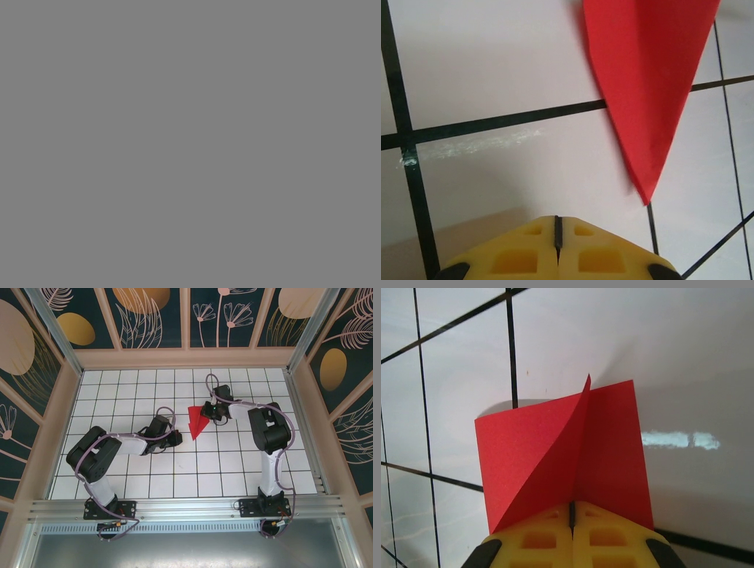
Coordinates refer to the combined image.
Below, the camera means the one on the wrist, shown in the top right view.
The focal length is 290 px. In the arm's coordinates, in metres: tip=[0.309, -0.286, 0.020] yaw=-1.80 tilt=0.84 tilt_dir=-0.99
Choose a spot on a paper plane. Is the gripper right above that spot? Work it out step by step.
Paper plane: at (650, 59)
Spot straight below the gripper: (536, 224)
Error right in the picture ≈ 0.060 m
Error up in the picture ≈ 0.070 m
Picture right, in the arm's axes = (cos(yaw), sin(yaw)) = (cos(-1.80), sin(-1.80)) = (-0.227, -0.974)
Picture up, in the arm's axes = (-sin(yaw), cos(yaw)) = (0.974, -0.227)
Move = error right × picture right + error up × picture up = 0.060 × (-0.227, -0.974) + 0.070 × (0.974, -0.227) = (0.055, -0.074) m
Goal = tip + move = (0.309, -0.286) + (0.055, -0.074) = (0.364, -0.360) m
Length of the move = √(0.055² + (-0.074)²) = 0.092 m
Lined up (within 0.02 m)? 0.092 ≥ 0.02, so no
